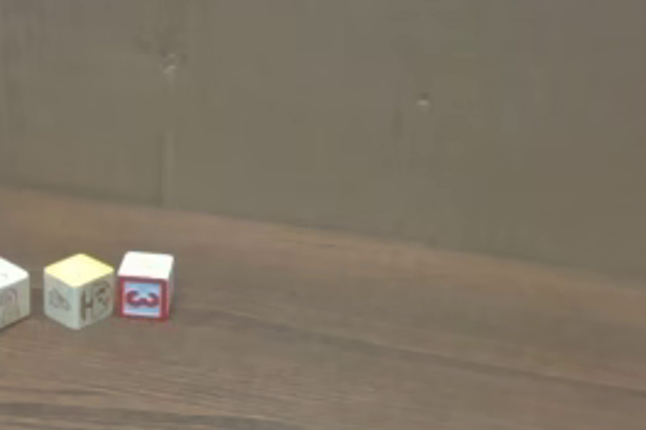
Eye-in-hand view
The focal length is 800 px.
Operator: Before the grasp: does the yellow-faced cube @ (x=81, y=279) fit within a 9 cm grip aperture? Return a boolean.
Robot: True
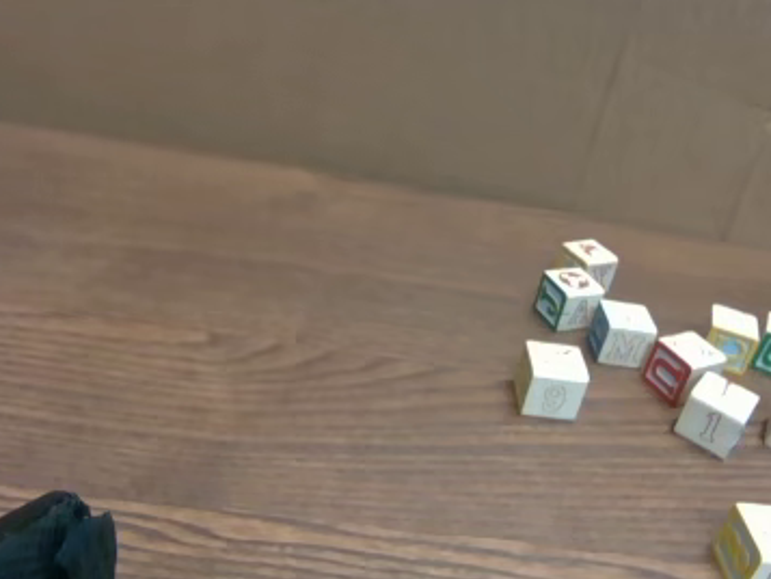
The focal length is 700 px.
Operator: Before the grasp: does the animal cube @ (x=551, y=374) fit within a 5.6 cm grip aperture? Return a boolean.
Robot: True
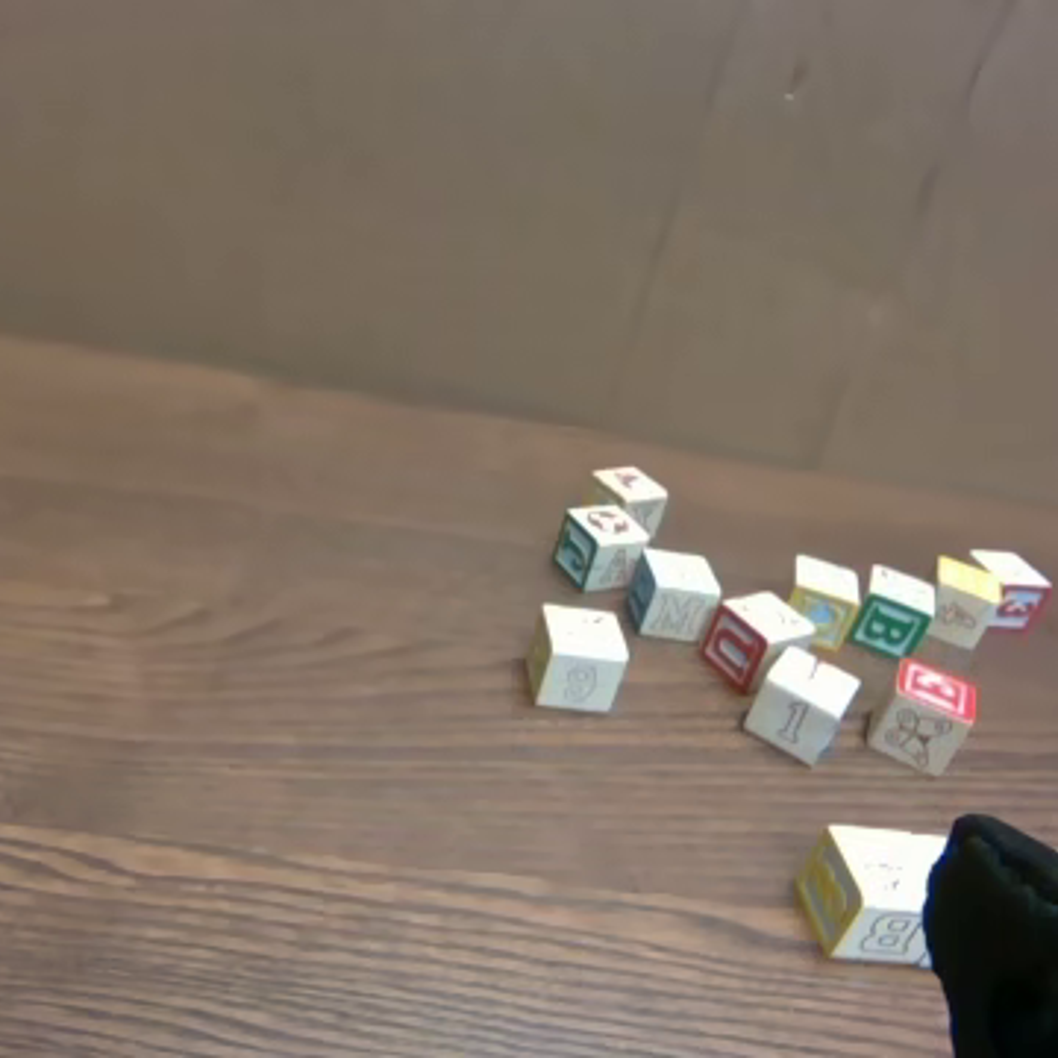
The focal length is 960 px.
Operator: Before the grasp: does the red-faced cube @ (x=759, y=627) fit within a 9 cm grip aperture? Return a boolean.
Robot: True
